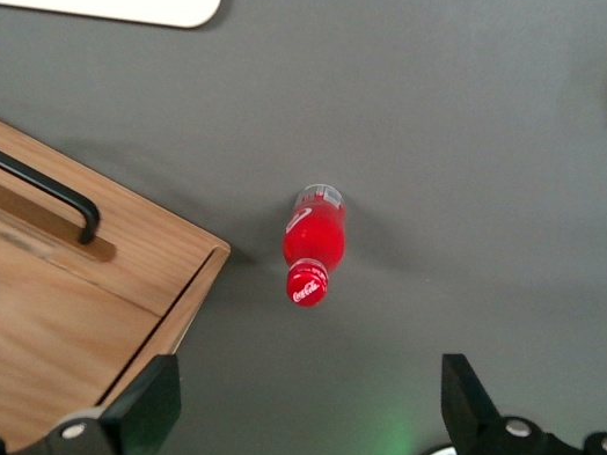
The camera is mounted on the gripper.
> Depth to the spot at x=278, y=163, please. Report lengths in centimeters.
46.0 cm
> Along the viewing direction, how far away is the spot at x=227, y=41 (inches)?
16.6 in
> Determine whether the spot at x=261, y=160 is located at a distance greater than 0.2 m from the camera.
yes
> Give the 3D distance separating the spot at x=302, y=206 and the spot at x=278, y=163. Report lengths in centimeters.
7.4 cm
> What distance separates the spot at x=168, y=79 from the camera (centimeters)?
43.8 cm
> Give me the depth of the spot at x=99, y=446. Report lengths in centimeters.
9.6 cm
